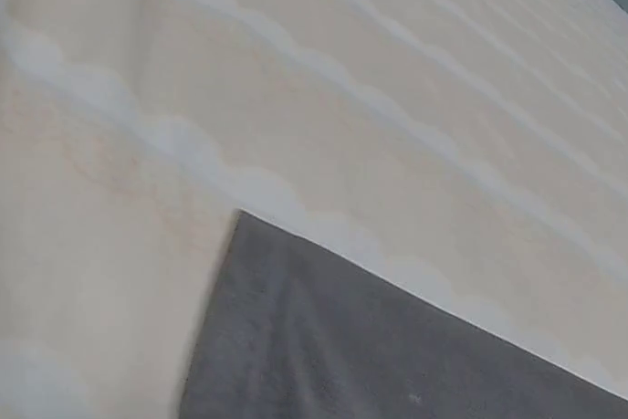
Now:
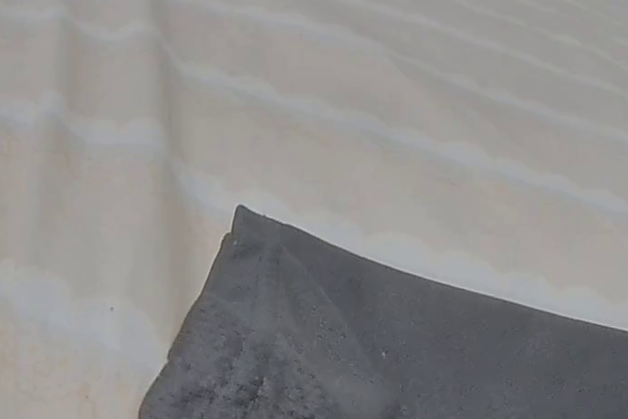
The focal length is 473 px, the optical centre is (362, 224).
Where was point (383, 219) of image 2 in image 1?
[399, 241]
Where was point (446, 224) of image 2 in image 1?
[466, 259]
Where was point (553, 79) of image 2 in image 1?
[567, 108]
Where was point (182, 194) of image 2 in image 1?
[144, 153]
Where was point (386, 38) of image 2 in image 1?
[411, 13]
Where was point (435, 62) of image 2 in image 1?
[459, 55]
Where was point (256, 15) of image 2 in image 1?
out of view
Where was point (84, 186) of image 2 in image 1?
[6, 111]
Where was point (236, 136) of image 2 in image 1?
[229, 86]
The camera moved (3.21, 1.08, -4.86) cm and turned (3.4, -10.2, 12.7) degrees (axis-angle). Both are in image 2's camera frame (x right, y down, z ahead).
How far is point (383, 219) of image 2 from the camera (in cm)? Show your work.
In image 1: (399, 241)
Lens distortion: small
Corrected for the turn = (399, 241) rotated by (-3.4, 10.2, -12.7) degrees = (492, 252)
Parallax in x = 492 − 383 = 109 px
Pixels from centre = 492 − 362 = 130 px
Depth = (focal length × move right − pixels from centre × move ahead) ÷ parallax = (473 × 3.21 − 130 × (-4.86)) ÷ 109 = (1518.33 − (-631.8)) ÷ 109 = 2150.13 ÷ 109 = 19.7 cm
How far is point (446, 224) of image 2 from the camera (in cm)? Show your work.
In image 1: (466, 259)
Lens distortion: small
Corrected for the turn = (466, 259) rotated by (-3.4, 10.2, -12.7) degrees = (568, 255)
Parallax in x = 568 − 446 = 122 px
Pixels from centre = 568 − 362 = 206 px
Depth = (focal length × move right − pixels from centre × move ahead) ÷ parallax = (473 × 3.21 − 206 × (-4.86)) ÷ 122 = (1518.33 − (-1001.16)) ÷ 122 = 2519.49 ÷ 122 = 20.7 cm
